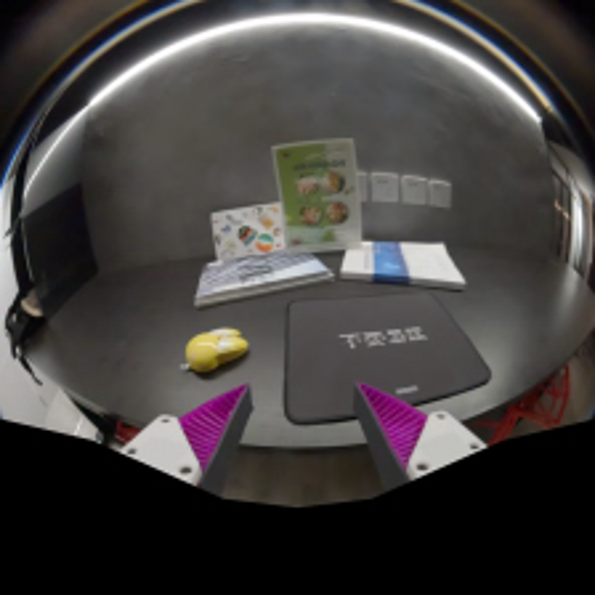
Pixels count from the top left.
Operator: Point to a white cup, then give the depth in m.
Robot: I can't spot any white cup.
Operator: Distance of the upright leaflet at column 314, row 189 from the lens, in m? A rough figure will do.
Robot: 0.57 m
Operator: Point to a white booklet.
Robot: column 261, row 274
Operator: At which pixel can you see the smaller card, and how far away, in m?
Robot: column 251, row 229, 0.66 m
Operator: Please report the distance between the lens and pixel column 192, row 460. Report lengths in m. A rough figure will do.
Robot: 0.06 m
Operator: Tell me the distance from the viewpoint to the yellow mouse. Report lengths in m. A rough figure will do.
Robot: 0.30 m
